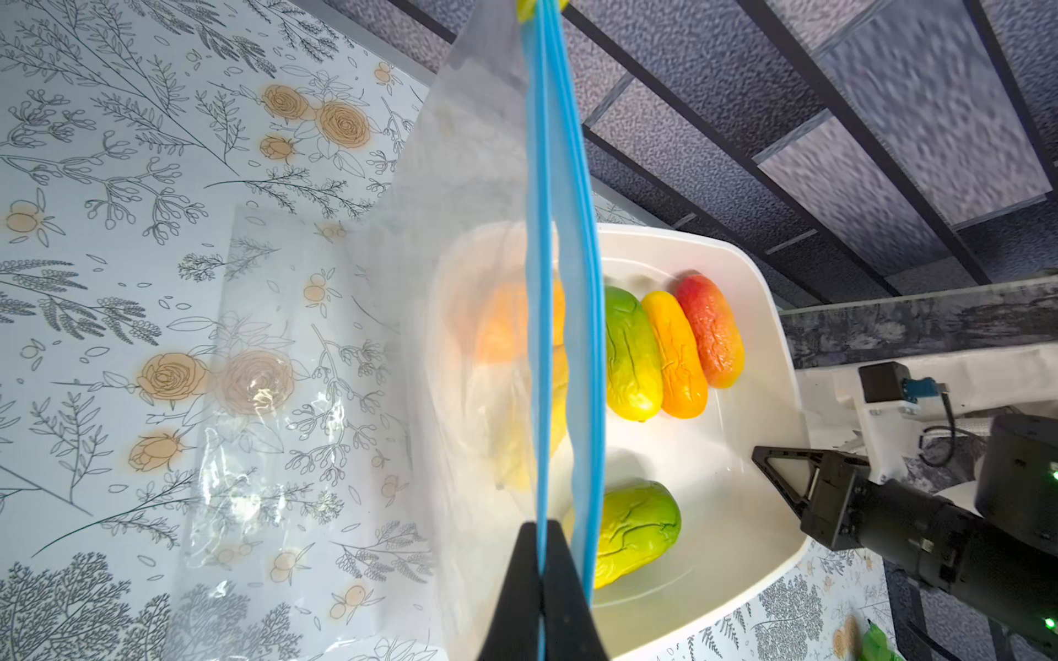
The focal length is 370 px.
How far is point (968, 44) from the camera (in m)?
0.309
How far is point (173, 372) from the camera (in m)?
0.217
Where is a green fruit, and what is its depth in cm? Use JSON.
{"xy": [633, 356], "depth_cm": 31.5}
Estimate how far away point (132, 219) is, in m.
0.223
